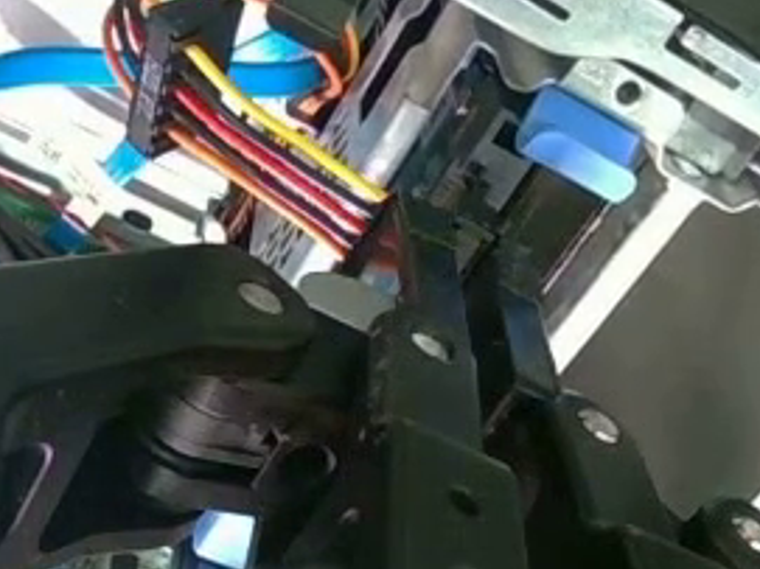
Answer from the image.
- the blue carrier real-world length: 16 mm
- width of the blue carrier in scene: 10 mm
